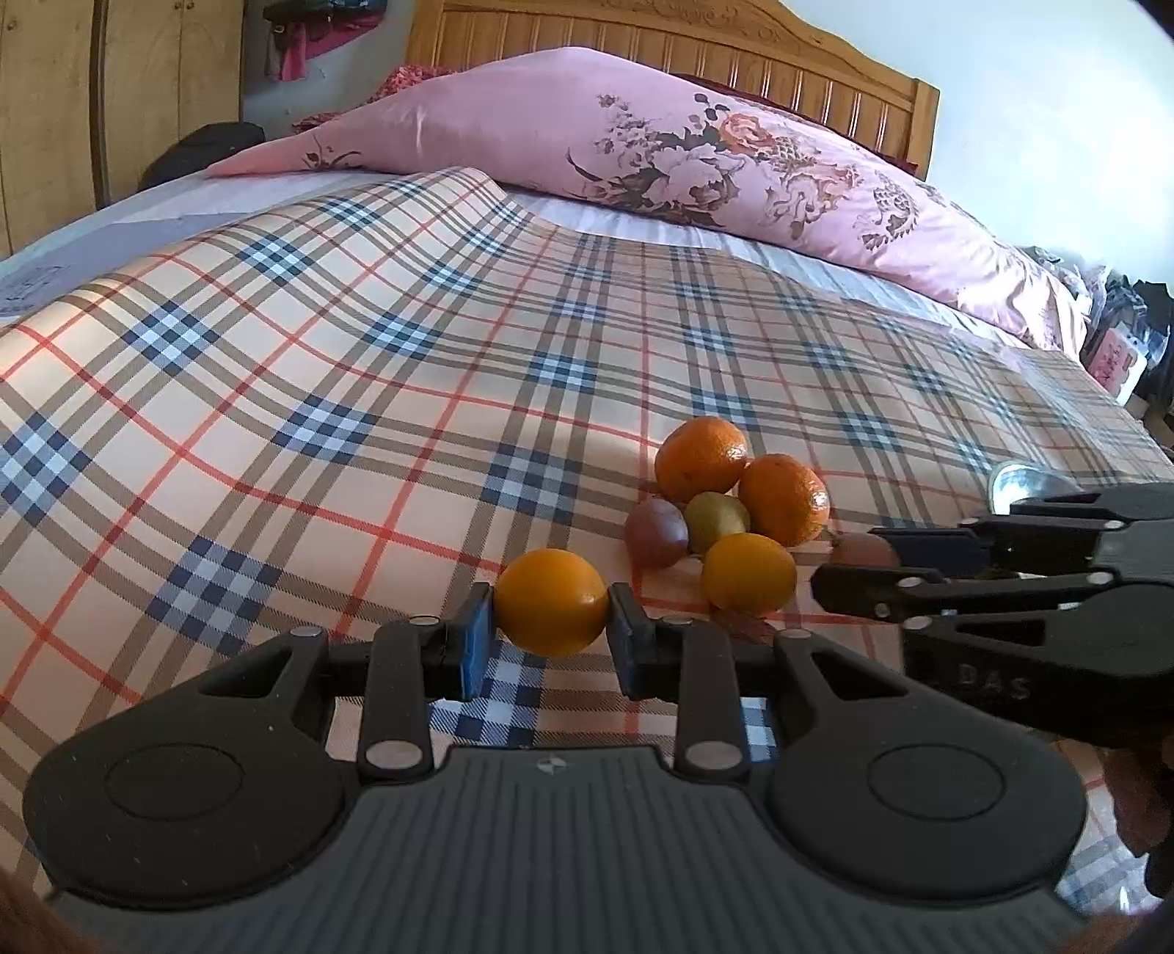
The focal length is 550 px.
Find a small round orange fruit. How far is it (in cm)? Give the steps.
Position in the image: (703, 455)
Opposite edges: (654, 471), (747, 444)
Span in pixels = √((747 - 654)² + (471 - 444)²) = 97 px
Physical span ≈ 4.3 cm
Depth = focal length · physical span / span in pixels = 550 · 4.3 / 97 = 24.4 cm
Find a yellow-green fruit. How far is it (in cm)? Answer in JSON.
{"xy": [711, 514], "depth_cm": 21.3}
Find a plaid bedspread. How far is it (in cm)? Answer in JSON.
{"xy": [328, 409], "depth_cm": 25.0}
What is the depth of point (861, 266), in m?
0.714
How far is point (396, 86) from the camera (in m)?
1.370
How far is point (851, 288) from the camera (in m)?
0.629
